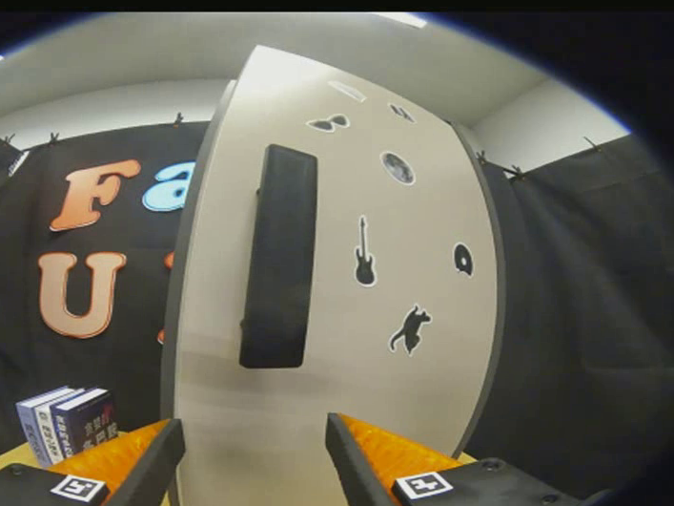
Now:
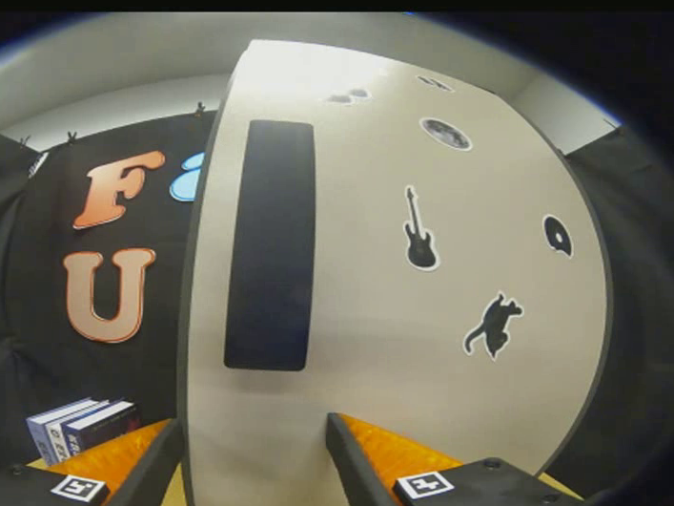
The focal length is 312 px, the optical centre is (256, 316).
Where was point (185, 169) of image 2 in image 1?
[158, 180]
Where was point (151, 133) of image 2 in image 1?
[128, 140]
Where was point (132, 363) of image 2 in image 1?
[100, 358]
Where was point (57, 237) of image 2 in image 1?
[34, 237]
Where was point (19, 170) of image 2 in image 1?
[0, 168]
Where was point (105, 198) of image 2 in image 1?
[82, 202]
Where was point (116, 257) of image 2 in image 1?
[90, 259]
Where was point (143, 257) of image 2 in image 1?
[115, 260]
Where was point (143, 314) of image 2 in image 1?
[112, 313]
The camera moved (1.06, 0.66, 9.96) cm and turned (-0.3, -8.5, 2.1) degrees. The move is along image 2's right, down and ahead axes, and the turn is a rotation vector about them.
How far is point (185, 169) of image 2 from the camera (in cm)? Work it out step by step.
Match in image 1: (158, 180)
Lens distortion: too large to triangulate
Estimated depth ≈ 85.5 cm
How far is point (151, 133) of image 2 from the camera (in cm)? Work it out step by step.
Match in image 1: (128, 140)
Lens distortion: too large to triangulate
Estimated depth ≈ 91.3 cm
